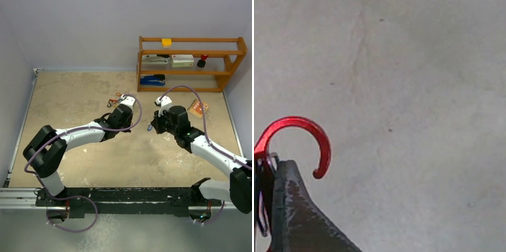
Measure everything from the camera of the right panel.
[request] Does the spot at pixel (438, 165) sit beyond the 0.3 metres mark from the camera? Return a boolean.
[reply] False
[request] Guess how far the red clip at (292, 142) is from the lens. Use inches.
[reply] 8.5 inches
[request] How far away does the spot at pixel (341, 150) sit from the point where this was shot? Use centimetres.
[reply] 22.3 centimetres
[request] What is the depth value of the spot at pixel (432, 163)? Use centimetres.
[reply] 23.6 centimetres
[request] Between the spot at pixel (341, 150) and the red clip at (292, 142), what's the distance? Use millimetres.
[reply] 23 millimetres
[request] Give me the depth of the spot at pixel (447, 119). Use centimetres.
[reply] 23.7 centimetres
